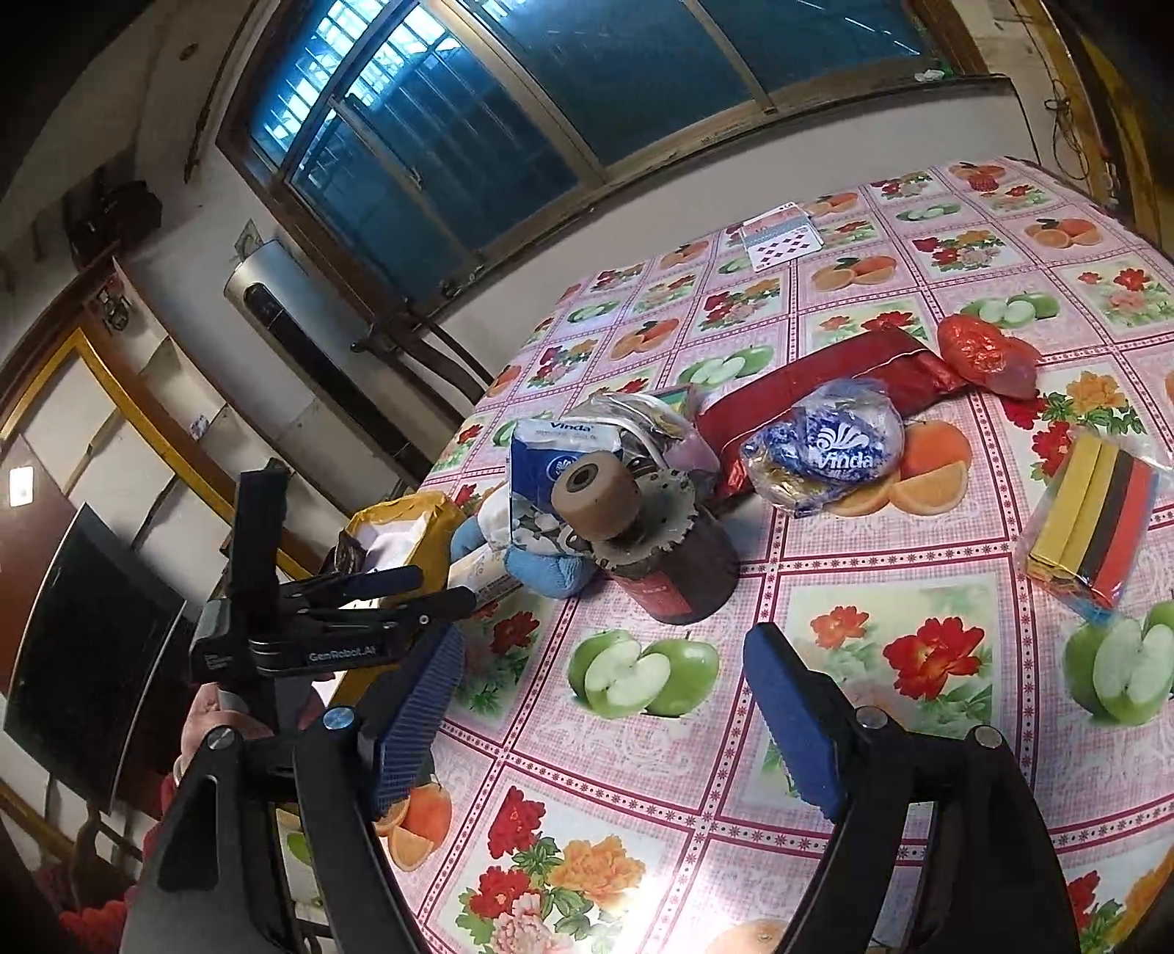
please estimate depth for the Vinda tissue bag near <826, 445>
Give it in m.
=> 0.188 meters
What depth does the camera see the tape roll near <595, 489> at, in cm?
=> 16.9 centimeters
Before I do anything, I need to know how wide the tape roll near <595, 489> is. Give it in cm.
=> 3.5 centimeters
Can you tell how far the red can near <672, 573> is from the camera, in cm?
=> 18.7 centimeters
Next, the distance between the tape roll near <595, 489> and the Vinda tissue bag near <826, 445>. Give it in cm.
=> 11.0 centimeters
